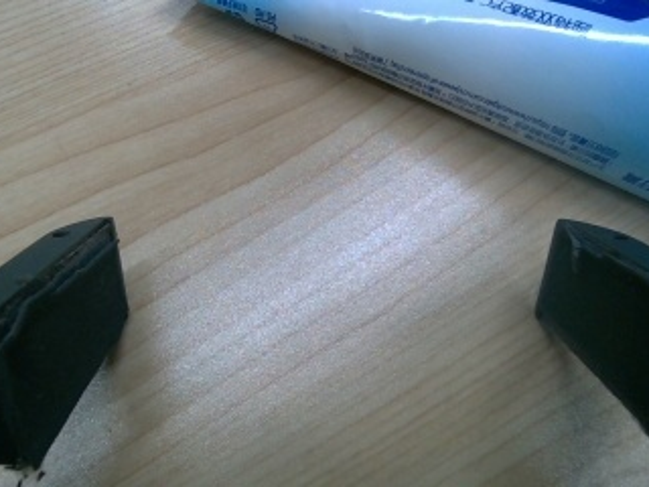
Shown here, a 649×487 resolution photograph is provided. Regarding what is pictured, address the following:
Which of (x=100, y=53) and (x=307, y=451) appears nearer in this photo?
(x=307, y=451)

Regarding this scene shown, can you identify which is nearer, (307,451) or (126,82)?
(307,451)

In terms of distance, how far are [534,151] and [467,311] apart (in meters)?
0.050

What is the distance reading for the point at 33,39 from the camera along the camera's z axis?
12.5cm

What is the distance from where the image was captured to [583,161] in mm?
107

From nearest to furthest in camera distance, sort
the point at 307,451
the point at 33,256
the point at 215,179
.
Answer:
the point at 33,256, the point at 307,451, the point at 215,179

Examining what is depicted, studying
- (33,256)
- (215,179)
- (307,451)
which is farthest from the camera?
(215,179)

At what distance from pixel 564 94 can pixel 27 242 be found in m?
0.127

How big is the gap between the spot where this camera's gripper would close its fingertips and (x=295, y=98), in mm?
45

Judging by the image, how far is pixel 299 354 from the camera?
0.095m

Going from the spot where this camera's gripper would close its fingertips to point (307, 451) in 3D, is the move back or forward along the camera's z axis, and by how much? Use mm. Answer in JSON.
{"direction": "back", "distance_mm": 24}

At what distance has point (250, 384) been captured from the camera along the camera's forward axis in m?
0.092

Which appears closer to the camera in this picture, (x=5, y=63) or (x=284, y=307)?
(x=284, y=307)

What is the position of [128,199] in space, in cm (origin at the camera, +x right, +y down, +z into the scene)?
(-4.8, -1.1, 10.6)

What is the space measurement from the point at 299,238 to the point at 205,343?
1.27 inches

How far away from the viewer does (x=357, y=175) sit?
113mm

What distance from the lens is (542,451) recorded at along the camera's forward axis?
91 mm

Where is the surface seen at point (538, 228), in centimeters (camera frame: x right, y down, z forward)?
(5.3, -0.4, 11.1)

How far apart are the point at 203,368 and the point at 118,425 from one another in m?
0.020

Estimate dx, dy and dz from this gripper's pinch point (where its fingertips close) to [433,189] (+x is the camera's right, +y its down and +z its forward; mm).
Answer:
(23, -16, 1)

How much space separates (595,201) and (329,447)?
0.089 meters

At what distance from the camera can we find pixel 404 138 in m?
0.119

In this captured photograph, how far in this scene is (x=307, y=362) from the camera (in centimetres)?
9.4

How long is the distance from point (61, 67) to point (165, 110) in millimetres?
35

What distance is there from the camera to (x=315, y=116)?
0.120 m

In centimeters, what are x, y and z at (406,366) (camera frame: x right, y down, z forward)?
(1.8, 2.6, 9.5)

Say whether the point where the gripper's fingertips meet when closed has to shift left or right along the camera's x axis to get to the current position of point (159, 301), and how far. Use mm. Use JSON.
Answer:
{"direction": "left", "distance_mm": 42}
